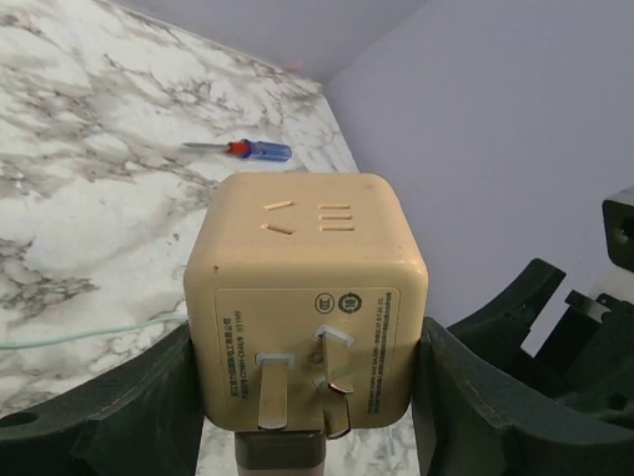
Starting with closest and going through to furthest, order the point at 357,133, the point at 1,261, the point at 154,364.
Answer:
the point at 154,364 → the point at 1,261 → the point at 357,133

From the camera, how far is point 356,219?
0.124 metres

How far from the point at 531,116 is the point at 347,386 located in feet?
2.435

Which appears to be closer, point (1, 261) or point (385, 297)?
point (385, 297)

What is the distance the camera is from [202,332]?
0.371ft

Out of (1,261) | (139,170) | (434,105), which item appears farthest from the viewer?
(434,105)

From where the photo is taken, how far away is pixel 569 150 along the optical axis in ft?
2.353

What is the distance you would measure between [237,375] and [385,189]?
66 millimetres

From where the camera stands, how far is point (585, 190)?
2.318 ft

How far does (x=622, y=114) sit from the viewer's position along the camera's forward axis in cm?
67.8

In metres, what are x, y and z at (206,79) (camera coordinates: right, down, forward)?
(-0.141, -0.202, 0.642)

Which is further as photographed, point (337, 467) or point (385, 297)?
point (337, 467)

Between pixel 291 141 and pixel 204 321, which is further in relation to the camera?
pixel 291 141

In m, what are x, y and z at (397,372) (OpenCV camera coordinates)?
(0.020, 0.034, 0.121)

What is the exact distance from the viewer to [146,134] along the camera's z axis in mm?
512

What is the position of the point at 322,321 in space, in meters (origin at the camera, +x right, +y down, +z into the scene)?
(0.001, 0.019, 0.113)

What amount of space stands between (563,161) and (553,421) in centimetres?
74.6

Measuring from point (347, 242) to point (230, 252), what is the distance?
0.088 feet

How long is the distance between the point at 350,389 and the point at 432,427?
0.022m

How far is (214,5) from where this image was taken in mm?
650

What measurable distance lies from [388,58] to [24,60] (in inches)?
23.60

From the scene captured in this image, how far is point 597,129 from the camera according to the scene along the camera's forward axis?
69.6 cm

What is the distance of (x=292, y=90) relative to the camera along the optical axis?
824mm
